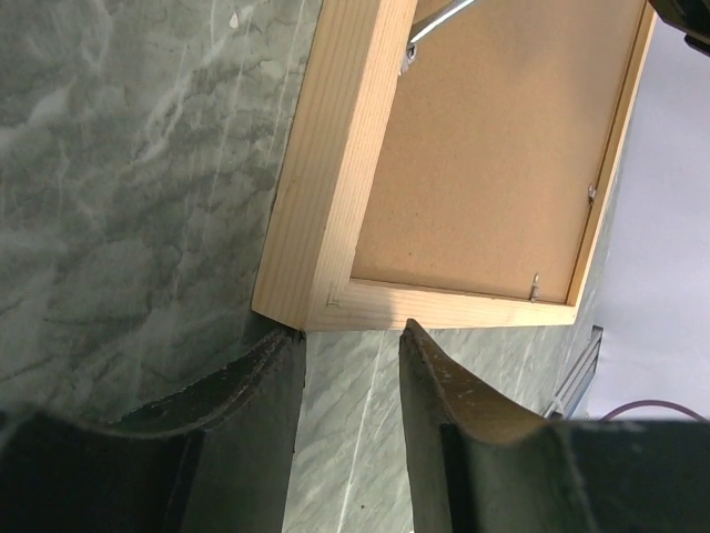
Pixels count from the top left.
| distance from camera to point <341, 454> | 19 cm |
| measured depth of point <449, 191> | 19 cm |
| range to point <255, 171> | 13 cm |
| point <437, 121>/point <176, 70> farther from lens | point <437, 121> |
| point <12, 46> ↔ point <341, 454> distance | 16 cm |
